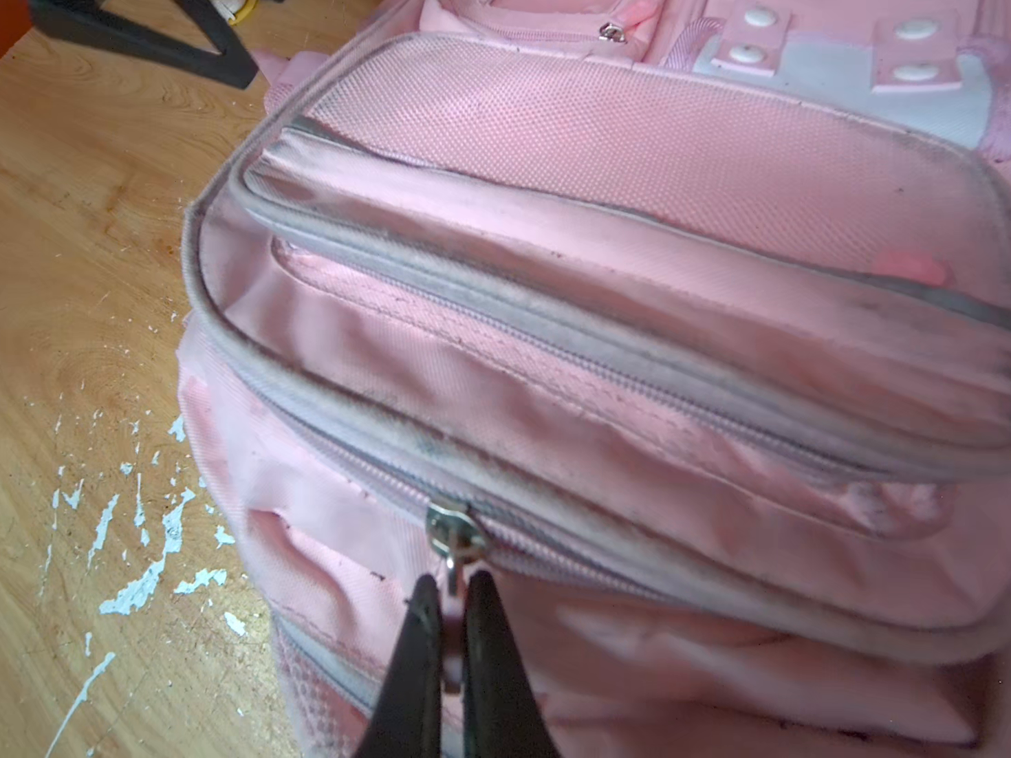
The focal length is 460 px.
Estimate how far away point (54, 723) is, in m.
0.234
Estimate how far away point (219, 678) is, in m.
0.225
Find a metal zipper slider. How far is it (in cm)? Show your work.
Pixel: (458, 538)
Endpoints: (435, 550), (485, 532)
Size in pixels = √((485 − 435)² + (550 − 532)²) = 53 px
Actual size ≈ 1.1 cm
Depth = focal length × actual size / size in pixels = 460 × 1.1 / 53 = 9.5 cm
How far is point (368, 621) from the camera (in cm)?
11.0
